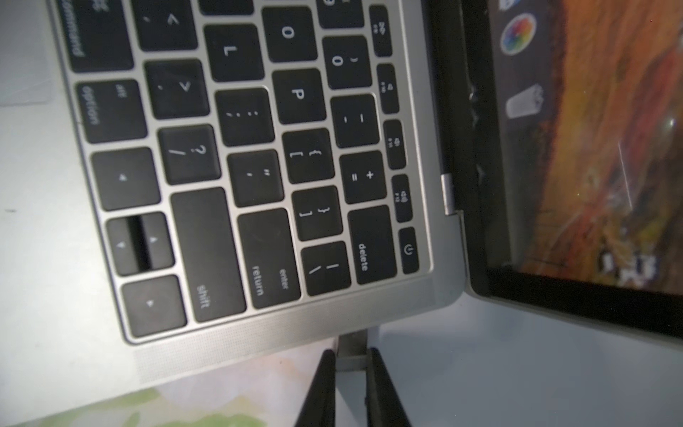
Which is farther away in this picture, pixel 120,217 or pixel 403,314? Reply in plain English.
Between pixel 120,217 and pixel 403,314, the greater distance from the camera belongs to pixel 403,314.
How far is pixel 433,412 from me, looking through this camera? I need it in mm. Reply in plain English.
Relative to the camera, pixel 433,412 sits at a depth of 108 millimetres.
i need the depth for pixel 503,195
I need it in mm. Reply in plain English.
In this image, the depth of pixel 503,195 is roughly 90 millimetres.
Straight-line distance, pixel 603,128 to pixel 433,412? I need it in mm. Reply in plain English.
The actual distance between pixel 603,128 and pixel 433,412 is close to 118 millimetres.
